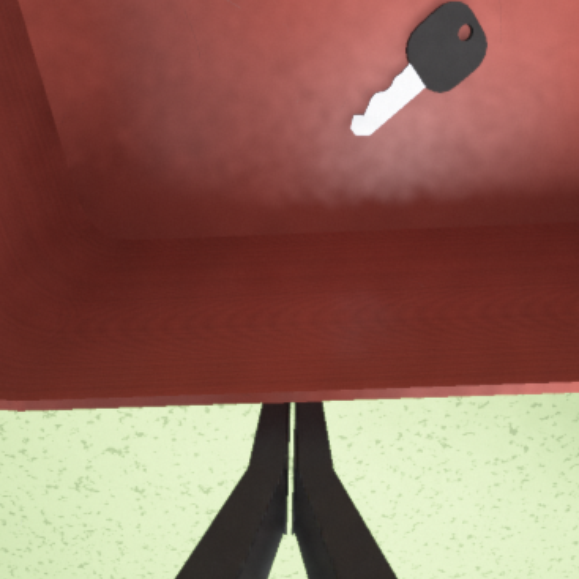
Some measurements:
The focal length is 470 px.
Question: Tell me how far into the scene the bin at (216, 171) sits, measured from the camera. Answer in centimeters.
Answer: 15.3 centimeters.

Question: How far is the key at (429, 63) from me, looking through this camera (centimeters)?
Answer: 13.4 centimeters.

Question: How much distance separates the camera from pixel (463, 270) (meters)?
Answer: 0.133 meters.

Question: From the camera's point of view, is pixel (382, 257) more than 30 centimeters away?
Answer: No.

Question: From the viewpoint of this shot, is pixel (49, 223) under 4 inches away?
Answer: No.

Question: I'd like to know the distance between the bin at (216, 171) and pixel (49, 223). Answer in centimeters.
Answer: 5.2 centimeters.

